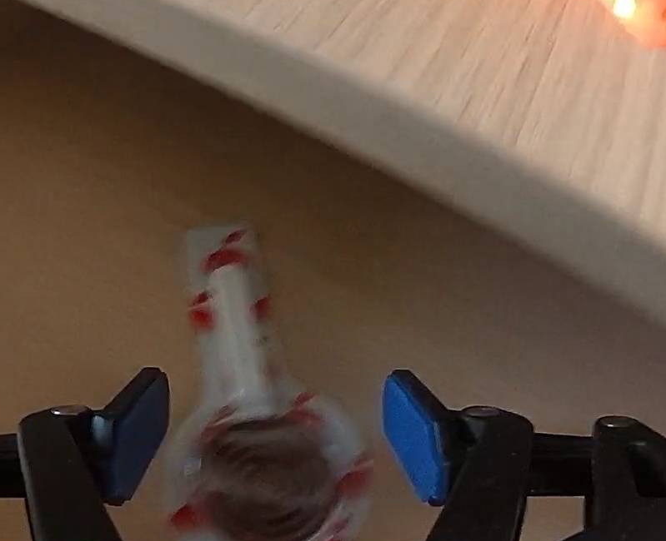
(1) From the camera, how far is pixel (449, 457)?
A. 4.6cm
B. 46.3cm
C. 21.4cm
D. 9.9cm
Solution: D
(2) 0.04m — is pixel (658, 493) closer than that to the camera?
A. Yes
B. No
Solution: B
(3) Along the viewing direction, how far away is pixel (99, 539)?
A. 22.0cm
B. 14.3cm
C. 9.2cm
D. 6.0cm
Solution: D
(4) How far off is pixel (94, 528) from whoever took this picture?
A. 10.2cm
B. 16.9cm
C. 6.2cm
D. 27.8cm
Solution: C
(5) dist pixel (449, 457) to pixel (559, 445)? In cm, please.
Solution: 1.8cm
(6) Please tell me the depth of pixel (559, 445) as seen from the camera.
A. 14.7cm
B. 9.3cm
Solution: B
